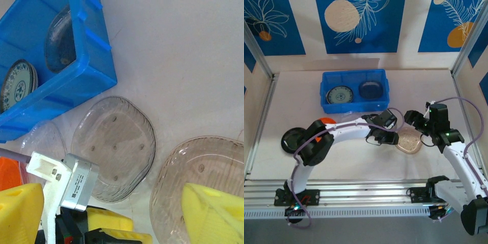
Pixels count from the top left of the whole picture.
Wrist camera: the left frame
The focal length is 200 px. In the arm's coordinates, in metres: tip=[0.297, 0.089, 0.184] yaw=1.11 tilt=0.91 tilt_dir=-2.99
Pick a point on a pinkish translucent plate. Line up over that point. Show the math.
Pinkish translucent plate: at (212, 172)
Where the gripper would land: (201, 180)
Offset right in the picture ≈ 0.012 m
Offset up in the picture ≈ 0.009 m
Picture right, in the arm's axes = (cos(yaw), sin(yaw)) = (cos(1.11), sin(1.11)) = (0.445, 0.896)
Picture up, in the arm's axes = (-sin(yaw), cos(yaw)) = (-0.896, 0.445)
Move = offset right * picture right + offset up * picture up = 0.012 * (0.445, 0.896) + 0.009 * (-0.896, 0.445) = (-0.003, 0.015) m
Target = tip + move = (0.297, 0.089) + (-0.003, 0.015) = (0.294, 0.104) m
Length of the move = sqrt((-0.003)^2 + 0.015^2) = 0.015 m
Lined up already (within 0.02 m)? 0.015 < 0.02, so yes
